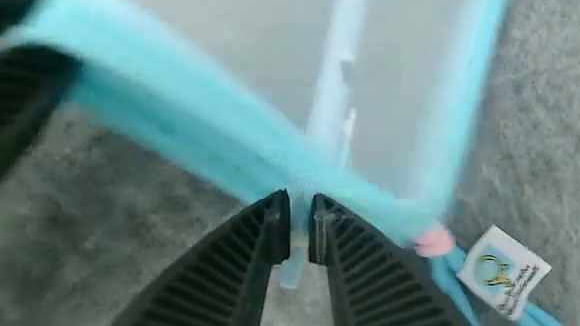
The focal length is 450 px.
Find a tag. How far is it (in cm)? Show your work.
Position in the image: (502, 270)
Endpoints: (470, 249), (529, 293)
Size in the image = sqrt((529 - 470)**2 + (293 - 249)**2) = 74 px
Actual size ~ 3.3 cm
Depth = focal length * actual size / size in the image = 450 * 3.3 / 74 = 20.1 cm
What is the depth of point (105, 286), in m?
0.173
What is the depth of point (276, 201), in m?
0.122
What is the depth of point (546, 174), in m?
0.208
